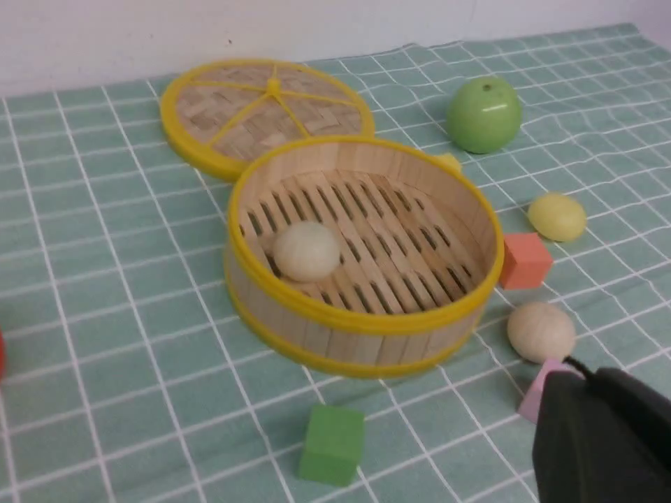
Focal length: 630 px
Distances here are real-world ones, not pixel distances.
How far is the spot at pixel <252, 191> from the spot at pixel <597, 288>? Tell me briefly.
Roughly 12.5 inches.
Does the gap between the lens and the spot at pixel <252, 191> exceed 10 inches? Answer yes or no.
yes
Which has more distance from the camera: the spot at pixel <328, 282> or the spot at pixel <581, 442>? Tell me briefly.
Looks like the spot at pixel <328, 282>.
